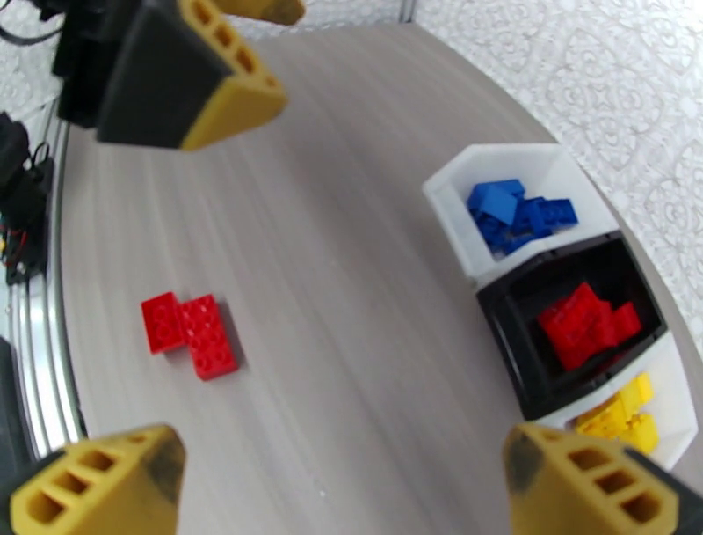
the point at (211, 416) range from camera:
25 cm.
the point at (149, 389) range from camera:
26 cm.
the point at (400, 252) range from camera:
35 cm.
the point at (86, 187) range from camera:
35 cm.
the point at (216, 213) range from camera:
35 cm.
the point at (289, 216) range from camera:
35 cm.
